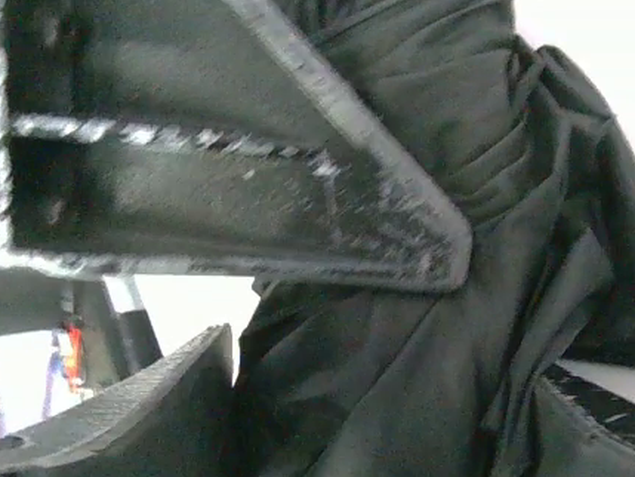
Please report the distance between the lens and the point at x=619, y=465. That's 71 millimeters.
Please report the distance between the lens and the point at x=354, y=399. That's 110 millimeters.
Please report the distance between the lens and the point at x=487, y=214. That's 113 millimeters.
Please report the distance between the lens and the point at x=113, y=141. That's 107 millimeters.
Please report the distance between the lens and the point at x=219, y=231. That's 109 millimeters.
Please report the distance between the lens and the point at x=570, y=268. That's 111 millimeters.
